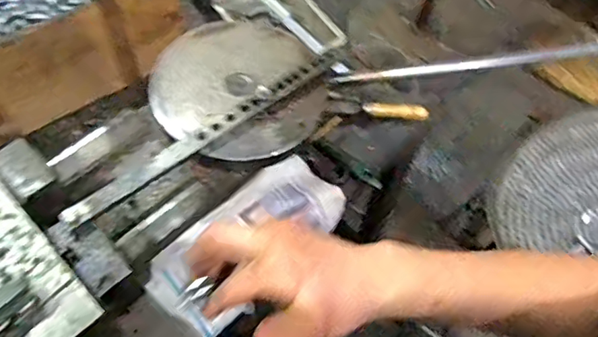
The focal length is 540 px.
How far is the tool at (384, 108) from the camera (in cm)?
74.1
